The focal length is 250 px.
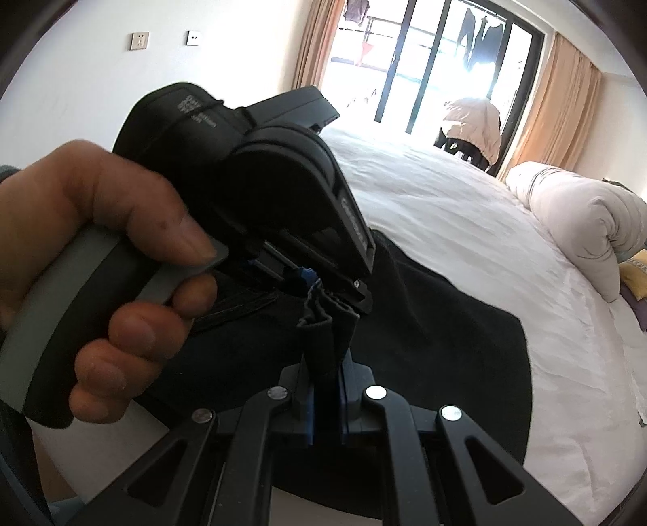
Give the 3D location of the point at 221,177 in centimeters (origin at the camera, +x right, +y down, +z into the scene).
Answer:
(-3.4, -3.4, 7.4)

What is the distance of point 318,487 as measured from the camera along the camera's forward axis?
0.374 ft

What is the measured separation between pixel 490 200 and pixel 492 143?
1.54 meters

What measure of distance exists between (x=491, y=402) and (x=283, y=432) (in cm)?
20.6

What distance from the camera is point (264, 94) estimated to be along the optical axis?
5.552ft

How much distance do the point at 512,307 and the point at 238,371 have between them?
14.09 inches

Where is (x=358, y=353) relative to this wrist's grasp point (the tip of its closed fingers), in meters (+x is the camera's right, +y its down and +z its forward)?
(0.025, 0.020, 0.056)

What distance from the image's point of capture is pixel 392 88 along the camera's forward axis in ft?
7.53

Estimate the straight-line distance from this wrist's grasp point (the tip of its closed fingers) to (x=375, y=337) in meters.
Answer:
0.08

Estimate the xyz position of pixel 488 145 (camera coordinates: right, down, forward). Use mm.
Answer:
(1373, -1117, 1547)

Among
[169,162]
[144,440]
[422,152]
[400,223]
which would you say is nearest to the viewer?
[169,162]

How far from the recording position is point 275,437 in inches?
2.47

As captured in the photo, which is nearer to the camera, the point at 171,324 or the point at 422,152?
the point at 171,324

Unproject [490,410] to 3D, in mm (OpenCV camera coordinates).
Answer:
(147, 117, 164)

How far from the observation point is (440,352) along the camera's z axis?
197 millimetres

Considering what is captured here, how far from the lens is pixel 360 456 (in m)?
0.13

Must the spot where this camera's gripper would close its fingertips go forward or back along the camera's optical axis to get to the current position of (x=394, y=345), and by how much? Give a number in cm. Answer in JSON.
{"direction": "forward", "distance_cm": 6.7}

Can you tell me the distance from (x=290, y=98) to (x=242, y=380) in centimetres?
16.8

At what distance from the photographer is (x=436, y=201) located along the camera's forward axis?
1.516 ft

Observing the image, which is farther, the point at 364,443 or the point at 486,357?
the point at 486,357

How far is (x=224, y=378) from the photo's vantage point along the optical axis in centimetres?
14.8

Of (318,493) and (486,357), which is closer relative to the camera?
(318,493)

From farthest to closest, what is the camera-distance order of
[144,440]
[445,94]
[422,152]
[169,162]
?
[445,94] → [422,152] → [144,440] → [169,162]

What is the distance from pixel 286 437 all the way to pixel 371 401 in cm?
2.9

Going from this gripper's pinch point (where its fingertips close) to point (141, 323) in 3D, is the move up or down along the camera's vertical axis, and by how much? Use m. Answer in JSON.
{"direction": "up", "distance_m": 0.023}

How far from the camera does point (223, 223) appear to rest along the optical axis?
8.3cm
